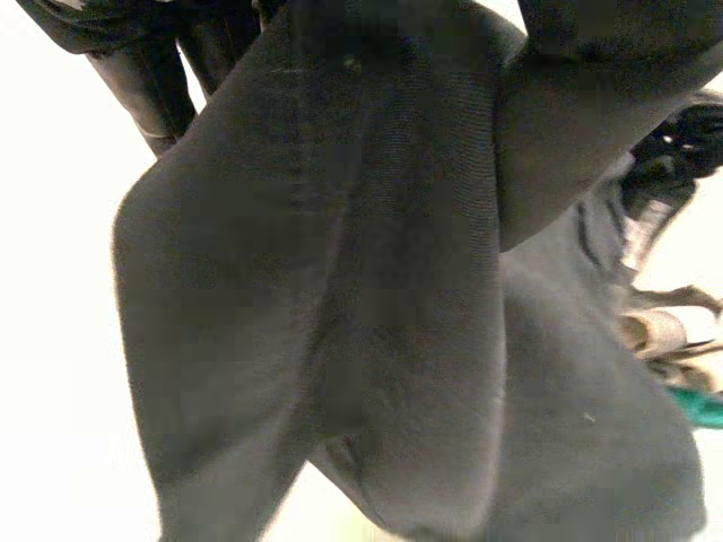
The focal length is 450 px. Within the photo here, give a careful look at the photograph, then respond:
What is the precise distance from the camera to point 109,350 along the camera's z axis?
0.587 meters

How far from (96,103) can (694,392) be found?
2.737ft

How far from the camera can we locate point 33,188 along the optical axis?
1.868ft

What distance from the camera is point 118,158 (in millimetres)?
597

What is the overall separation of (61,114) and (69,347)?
296 mm

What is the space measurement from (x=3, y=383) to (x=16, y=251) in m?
0.189

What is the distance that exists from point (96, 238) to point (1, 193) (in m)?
0.116

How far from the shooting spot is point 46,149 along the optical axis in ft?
1.835

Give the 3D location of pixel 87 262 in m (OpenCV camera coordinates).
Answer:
(-0.391, -0.017, 0.626)

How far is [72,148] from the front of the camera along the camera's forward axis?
57.2cm

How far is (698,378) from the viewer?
529 millimetres

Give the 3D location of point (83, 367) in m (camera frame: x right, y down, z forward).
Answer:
(-0.349, 0.116, 0.549)

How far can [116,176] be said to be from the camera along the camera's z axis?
1.981 ft

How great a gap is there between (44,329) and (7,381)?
9.4cm

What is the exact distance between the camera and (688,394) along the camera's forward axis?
1.783ft

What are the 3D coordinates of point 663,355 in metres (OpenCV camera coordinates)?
(0.377, 0.101, 0.551)

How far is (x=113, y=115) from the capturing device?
578 mm
